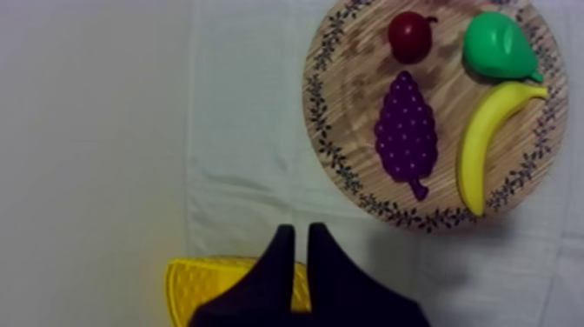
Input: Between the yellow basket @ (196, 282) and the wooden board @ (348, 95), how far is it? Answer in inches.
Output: About 14.8 inches
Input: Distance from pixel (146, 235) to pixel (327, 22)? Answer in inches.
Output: About 17.0 inches
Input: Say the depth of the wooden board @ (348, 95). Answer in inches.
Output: About 16.1 inches
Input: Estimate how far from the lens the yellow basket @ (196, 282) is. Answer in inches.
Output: About 20.3 inches
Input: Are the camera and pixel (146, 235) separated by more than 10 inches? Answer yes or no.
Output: Yes
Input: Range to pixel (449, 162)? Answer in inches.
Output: About 14.0 inches
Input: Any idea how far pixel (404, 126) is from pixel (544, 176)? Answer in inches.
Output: About 7.0 inches
